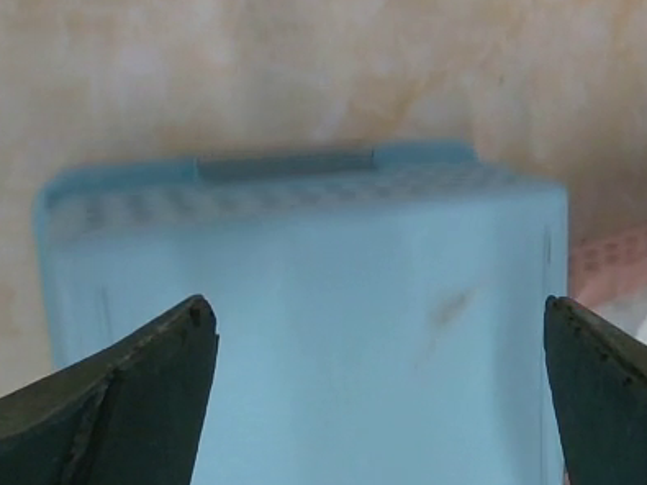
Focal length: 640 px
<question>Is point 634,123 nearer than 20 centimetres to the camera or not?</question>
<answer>No.</answer>
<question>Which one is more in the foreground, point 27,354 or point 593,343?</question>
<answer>Point 593,343.</answer>
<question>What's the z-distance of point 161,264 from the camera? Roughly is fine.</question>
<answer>Around 20 centimetres.</answer>
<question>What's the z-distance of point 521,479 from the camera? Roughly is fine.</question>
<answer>Around 26 centimetres.</answer>
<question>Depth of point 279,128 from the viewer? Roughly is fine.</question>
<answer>Around 29 centimetres.</answer>
